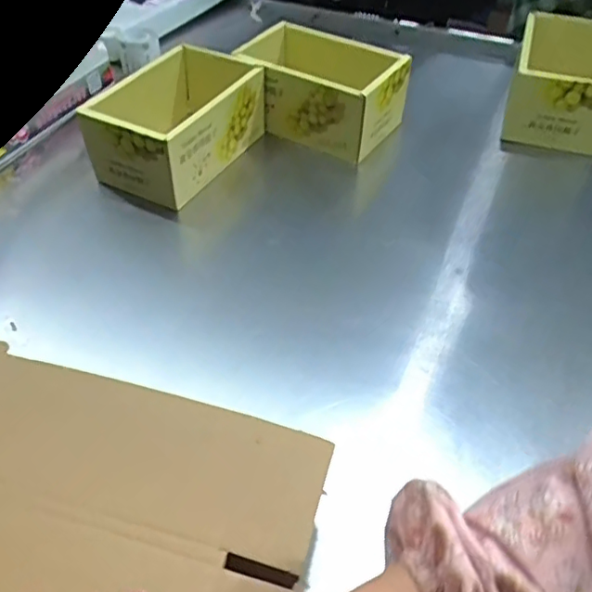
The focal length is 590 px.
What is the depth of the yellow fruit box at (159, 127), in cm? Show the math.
Endpoints: (94, 172), (263, 68)
Physical span ≈ 27.9 cm
Span in pixels = √((263 - 94)² + (172 - 68)²) = 198 px
Depth = focal length · physical span / span in pixels = 590 · 27.9 / 198 = 83.1 cm
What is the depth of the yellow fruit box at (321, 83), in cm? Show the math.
Endpoints: (232, 54), (405, 101)
Physical span ≈ 26.9 cm
Span in pixels = √((405 - 232)² + (101 - 54)²) = 179 px
Depth = focal length · physical span / span in pixels = 590 · 26.9 / 179 = 88.7 cm
